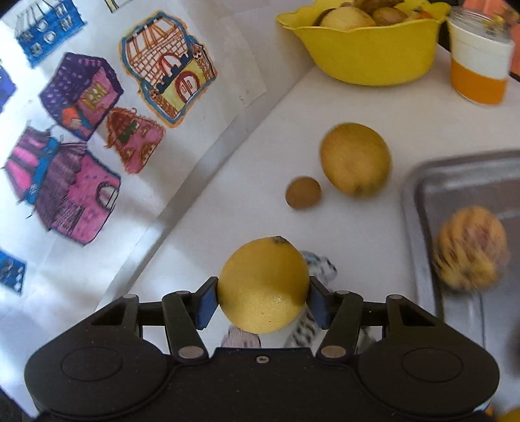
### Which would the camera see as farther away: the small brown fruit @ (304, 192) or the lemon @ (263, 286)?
The small brown fruit is the more distant one.

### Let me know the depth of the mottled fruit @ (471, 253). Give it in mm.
91 millimetres from the camera.

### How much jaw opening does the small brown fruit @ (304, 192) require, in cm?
The small brown fruit @ (304, 192): about 2.9 centimetres.

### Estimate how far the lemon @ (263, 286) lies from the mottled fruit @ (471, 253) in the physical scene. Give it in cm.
About 11.1 centimetres, straight-line.

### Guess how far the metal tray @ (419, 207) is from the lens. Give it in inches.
Somewhere near 5.8 inches.

